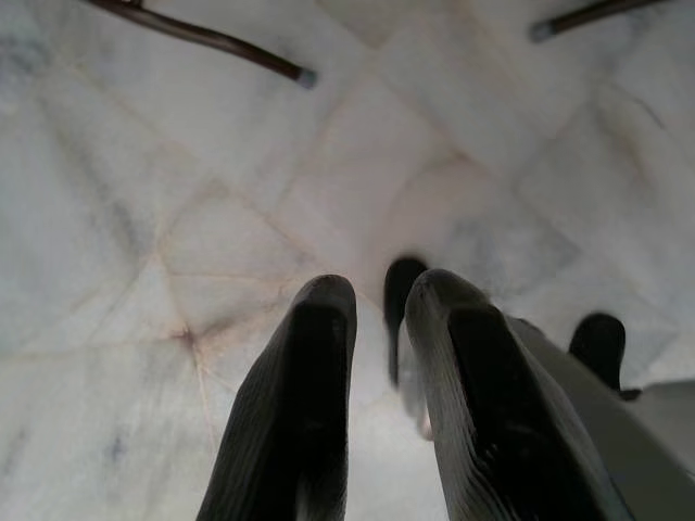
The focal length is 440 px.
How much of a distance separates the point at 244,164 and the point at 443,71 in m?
0.324

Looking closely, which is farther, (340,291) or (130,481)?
(130,481)

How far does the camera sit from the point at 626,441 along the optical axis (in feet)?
0.279

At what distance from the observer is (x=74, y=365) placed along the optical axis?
693 millimetres

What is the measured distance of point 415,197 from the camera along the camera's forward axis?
0.651m

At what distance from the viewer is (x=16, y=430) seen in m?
0.702

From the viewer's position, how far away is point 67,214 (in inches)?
27.09

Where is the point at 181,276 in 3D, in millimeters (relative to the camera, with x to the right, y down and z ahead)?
(-261, 26, 679)

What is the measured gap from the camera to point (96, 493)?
700 mm

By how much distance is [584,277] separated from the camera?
2.117ft

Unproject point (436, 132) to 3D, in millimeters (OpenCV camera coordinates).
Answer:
(124, -185, 646)

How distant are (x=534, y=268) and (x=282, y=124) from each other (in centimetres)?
43.1

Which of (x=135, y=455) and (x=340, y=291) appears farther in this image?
(x=135, y=455)

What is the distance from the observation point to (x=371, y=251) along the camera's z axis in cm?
65.8

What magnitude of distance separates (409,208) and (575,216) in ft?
0.788

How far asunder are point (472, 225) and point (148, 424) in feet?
1.928

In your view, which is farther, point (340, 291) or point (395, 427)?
point (395, 427)

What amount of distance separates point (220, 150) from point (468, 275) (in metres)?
0.417

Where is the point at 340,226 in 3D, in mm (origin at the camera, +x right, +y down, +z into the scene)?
(-16, -49, 660)

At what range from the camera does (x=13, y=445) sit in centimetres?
70.4

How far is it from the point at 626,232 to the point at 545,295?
5.73 inches
